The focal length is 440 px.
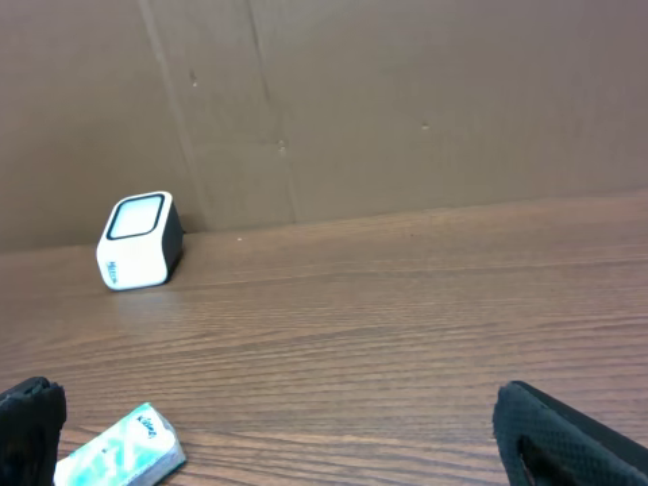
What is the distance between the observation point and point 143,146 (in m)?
0.635

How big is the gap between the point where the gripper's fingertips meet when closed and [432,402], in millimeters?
252

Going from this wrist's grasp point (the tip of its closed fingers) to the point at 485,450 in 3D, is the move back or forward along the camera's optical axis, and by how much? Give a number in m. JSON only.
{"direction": "forward", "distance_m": 0.185}

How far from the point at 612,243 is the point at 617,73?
0.193 meters

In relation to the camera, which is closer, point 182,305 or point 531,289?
point 531,289

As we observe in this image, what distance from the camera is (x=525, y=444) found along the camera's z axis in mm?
87

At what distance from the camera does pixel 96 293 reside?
21.86 inches

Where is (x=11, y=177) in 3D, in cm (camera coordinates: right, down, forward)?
(-53.7, -11.3, 70.5)

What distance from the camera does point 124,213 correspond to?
1.881 feet

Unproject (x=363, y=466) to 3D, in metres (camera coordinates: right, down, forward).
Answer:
(0.025, 0.142, 0.281)

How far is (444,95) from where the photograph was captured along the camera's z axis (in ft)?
1.770

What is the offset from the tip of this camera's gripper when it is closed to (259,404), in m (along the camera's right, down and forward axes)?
(-0.043, 0.092, 0.246)

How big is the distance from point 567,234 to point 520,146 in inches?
5.00

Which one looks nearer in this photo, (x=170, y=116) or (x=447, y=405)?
(x=447, y=405)

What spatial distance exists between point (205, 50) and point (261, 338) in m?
0.379

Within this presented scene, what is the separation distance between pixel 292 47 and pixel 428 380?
1.365 ft

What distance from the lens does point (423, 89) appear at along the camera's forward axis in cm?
54.0

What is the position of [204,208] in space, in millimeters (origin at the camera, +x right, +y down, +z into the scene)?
(-187, -54, 670)

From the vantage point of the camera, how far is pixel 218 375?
1.235 feet

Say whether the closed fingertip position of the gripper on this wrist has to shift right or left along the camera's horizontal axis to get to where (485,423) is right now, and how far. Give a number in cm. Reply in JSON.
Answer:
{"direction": "right", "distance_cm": 11.3}

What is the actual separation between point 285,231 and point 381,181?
0.150m

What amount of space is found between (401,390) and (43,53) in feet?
2.129

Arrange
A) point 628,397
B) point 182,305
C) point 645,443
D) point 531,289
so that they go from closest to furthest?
point 645,443
point 628,397
point 531,289
point 182,305

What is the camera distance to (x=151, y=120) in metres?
0.614

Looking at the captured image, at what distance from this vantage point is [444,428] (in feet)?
0.977

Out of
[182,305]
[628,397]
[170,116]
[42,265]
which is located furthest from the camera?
[42,265]
